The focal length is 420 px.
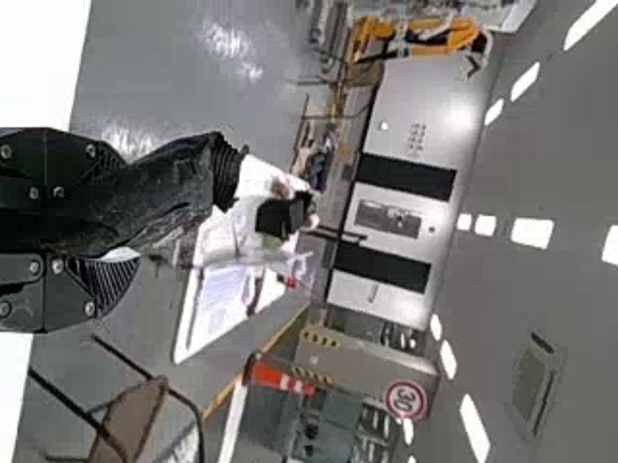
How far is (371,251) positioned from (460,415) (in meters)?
4.743

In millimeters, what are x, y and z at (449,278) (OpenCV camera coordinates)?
(2934, 1005, 9142)

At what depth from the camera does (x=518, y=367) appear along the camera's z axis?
421.4 cm

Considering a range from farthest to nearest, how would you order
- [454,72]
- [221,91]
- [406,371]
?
1. [454,72]
2. [406,371]
3. [221,91]

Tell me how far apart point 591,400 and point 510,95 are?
6.379 m

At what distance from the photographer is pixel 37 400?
5.276 ft

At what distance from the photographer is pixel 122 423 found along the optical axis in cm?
141.3

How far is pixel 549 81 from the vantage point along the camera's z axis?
584.6 centimetres

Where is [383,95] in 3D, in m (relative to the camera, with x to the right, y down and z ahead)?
(1.698, -3.175, 9.882)

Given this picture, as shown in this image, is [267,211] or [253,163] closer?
[253,163]

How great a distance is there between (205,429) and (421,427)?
5.115 meters

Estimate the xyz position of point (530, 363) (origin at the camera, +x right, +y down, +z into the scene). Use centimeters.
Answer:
(201.0, 121.5, 399.7)

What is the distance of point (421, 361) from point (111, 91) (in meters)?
7.560

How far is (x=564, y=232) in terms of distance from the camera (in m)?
4.097

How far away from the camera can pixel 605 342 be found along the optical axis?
2969 mm

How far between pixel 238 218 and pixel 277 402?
20.791ft

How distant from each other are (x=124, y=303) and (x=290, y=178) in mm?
1083

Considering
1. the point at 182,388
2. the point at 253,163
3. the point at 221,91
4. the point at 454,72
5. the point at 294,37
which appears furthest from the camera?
the point at 454,72

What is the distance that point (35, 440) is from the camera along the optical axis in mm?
1646

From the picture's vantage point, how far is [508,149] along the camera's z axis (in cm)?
701.5

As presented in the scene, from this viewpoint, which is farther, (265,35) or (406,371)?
(406,371)

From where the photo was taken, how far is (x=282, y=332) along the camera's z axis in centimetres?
646.9

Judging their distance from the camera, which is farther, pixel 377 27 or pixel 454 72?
pixel 454 72
